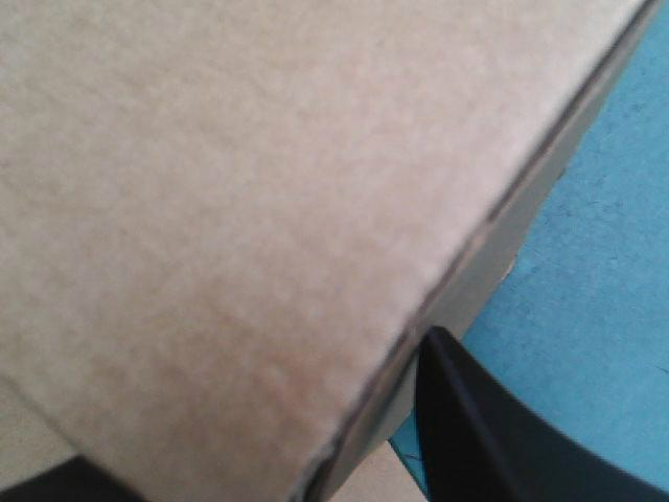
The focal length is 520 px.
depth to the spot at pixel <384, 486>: 0.227 m.
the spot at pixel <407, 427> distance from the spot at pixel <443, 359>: 0.146 m.
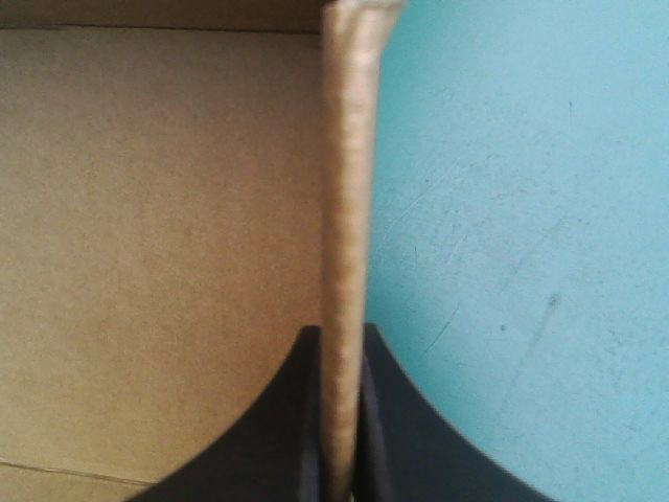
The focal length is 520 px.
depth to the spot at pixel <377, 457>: 0.072 m.
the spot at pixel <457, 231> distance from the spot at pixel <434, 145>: 0.069 m.
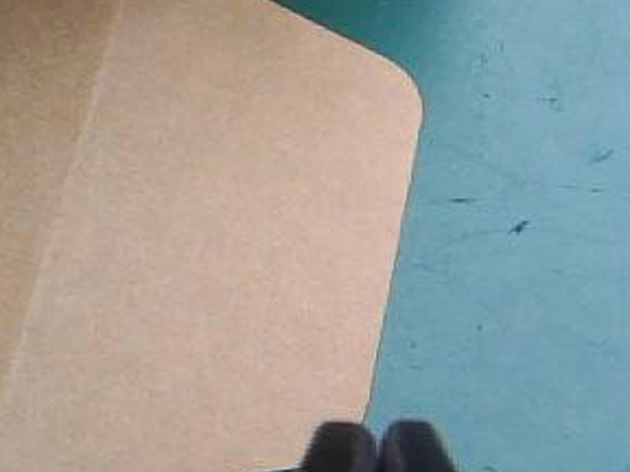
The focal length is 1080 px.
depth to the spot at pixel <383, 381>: 0.297 m.
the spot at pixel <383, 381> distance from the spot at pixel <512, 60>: 0.105 m.
